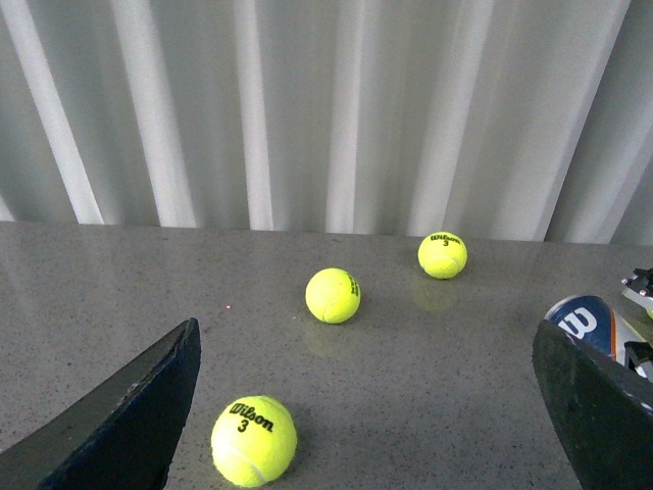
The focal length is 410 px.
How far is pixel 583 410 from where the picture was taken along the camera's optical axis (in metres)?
0.083

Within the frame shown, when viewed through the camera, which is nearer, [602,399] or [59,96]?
[602,399]

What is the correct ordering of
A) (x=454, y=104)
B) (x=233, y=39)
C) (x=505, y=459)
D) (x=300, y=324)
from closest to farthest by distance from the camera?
1. (x=505, y=459)
2. (x=300, y=324)
3. (x=233, y=39)
4. (x=454, y=104)

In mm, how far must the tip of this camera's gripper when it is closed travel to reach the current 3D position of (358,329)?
407

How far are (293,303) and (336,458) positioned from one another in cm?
21.9

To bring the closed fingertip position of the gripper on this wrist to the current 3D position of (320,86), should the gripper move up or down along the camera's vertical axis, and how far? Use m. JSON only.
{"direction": "up", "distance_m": 0.260}

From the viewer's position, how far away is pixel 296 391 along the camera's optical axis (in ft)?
1.364

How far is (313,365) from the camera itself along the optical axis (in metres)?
0.447

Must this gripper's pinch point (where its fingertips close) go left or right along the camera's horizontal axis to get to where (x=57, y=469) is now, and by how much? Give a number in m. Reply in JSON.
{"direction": "left", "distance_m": 0.047}

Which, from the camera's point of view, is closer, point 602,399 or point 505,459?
point 602,399

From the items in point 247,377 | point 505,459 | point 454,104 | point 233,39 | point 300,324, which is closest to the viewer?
point 505,459

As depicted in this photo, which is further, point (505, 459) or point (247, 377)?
point (247, 377)

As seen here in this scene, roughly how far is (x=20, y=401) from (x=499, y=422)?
0.463 meters

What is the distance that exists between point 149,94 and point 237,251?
25.6cm

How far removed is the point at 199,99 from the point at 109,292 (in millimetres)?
304

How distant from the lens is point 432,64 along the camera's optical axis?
1.888 ft

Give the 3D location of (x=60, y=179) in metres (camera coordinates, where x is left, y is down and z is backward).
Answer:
(0.438, -0.119, -0.667)

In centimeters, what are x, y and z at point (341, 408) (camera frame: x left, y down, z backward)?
(-1.5, 15.5, -40.1)

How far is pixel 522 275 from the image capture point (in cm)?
63.0

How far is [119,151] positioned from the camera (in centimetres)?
64.7

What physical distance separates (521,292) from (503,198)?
0.181m

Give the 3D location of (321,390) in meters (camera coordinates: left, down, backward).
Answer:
(0.004, 0.143, -0.419)

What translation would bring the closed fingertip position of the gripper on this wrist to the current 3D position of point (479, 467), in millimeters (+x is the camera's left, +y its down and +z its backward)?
(-126, 169, -255)

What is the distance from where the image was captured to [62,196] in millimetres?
688

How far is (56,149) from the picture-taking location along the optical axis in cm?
61.3

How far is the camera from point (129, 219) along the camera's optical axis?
71.2cm

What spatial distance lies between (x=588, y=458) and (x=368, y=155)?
1.899 ft
